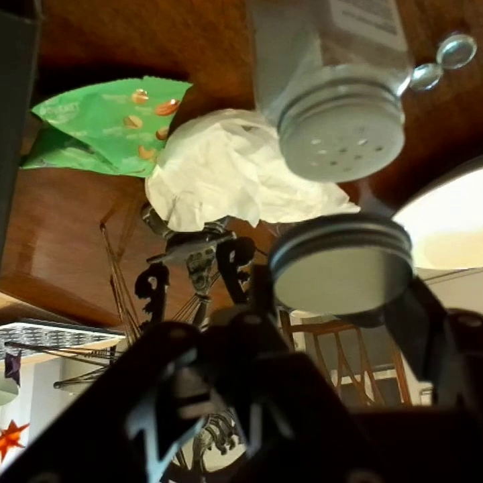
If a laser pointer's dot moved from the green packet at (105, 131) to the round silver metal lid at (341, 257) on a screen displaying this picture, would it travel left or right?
right
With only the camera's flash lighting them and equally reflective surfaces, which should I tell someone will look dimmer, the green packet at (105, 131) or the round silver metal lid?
the green packet
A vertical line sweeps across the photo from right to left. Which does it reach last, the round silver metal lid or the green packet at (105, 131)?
the green packet
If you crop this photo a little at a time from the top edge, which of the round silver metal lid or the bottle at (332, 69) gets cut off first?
the bottle
